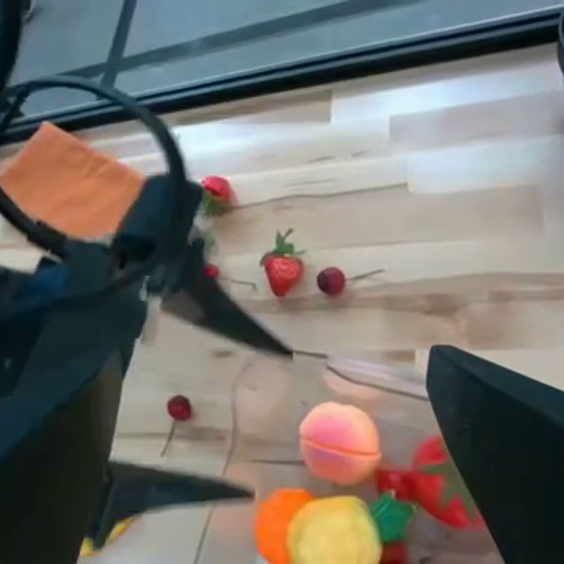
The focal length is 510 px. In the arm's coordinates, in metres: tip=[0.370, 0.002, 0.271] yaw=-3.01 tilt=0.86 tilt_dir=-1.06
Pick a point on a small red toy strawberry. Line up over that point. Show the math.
Small red toy strawberry: pixel (282, 263)
Where the gripper would land: (413, 457)
Offset right in the image ≈ -0.084 m
Offset up in the image ≈ 0.153 m
Image right, in the arm's axes = (cos(yaw), sin(yaw)) = (cos(-3.01), sin(-3.01)) = (-0.991, -0.131)
Image up, in the arm's axes = (-sin(yaw), cos(yaw)) = (0.131, -0.991)
Move = offset right × image right + offset up × image up = -0.084 × (-0.991, -0.131) + 0.153 × (0.131, -0.991) = (0.103, -0.141) m
Target = tip + move = (0.370, 0.002) + (0.103, -0.141) = (0.473, -0.139) m
Length of the move = √(0.103² + (-0.141)²) = 0.175 m
Lined up to begin with (within 0.02 m)? 0.175 ≥ 0.02, so no
